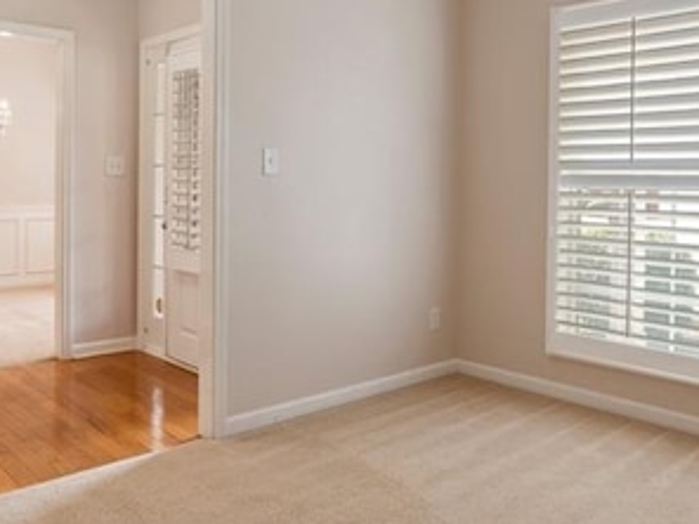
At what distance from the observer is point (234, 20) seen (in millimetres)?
3309

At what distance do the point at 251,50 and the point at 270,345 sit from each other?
1469 mm

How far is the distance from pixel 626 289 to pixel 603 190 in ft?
1.74

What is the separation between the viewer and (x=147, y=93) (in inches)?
197

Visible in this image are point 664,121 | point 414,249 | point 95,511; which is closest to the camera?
point 95,511

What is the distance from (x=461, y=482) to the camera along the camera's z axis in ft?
9.86

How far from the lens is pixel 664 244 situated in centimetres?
352

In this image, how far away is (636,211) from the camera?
3.62 metres

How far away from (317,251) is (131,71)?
7.53 feet

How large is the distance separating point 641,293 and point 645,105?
96 centimetres

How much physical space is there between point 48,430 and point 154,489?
989mm

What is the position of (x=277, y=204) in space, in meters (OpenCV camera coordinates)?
(-0.36, -0.30, 3.60)

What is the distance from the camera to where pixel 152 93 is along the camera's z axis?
498 centimetres

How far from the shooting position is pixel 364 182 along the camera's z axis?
4.00 meters

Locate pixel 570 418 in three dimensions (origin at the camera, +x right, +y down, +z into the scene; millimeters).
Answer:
(1142, 793, 3763)

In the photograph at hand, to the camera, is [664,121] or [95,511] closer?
[95,511]

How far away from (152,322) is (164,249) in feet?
1.88

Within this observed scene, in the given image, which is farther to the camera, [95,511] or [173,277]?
[173,277]

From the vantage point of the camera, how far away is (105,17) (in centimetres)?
489

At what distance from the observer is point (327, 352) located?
3920 millimetres

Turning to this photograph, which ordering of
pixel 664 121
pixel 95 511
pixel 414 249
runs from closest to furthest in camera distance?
1. pixel 95 511
2. pixel 664 121
3. pixel 414 249

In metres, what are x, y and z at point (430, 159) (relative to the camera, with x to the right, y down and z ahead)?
(0.51, -0.65, 4.36)

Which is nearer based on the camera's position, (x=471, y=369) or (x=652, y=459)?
(x=652, y=459)
